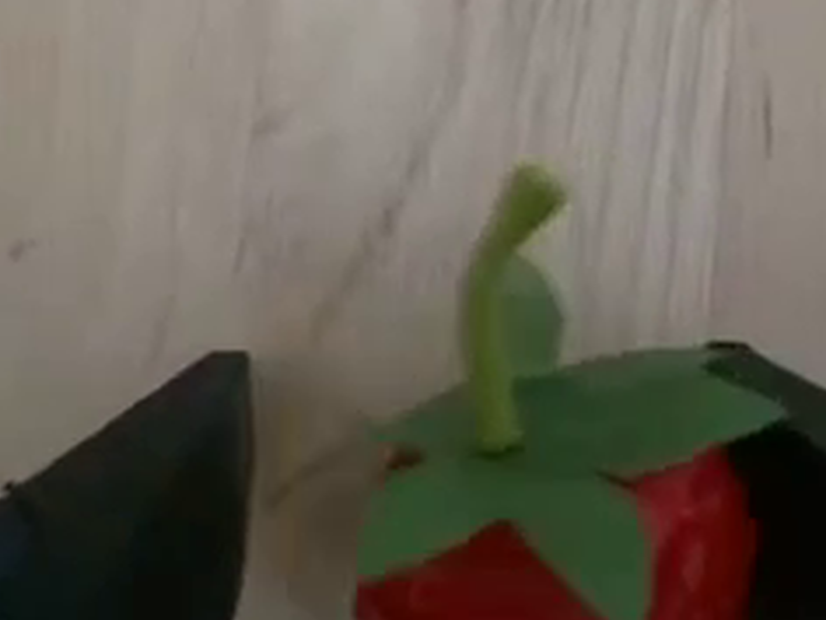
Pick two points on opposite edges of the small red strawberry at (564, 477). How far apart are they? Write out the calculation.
Real size ≈ 3.0 cm
Edge pixels: (421, 408), (752, 568)
Apparent size = √((752 − 421)² + (568 − 408)²) = 368 px
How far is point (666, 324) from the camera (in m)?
0.107
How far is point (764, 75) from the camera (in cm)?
11.0
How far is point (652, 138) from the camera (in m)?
0.109
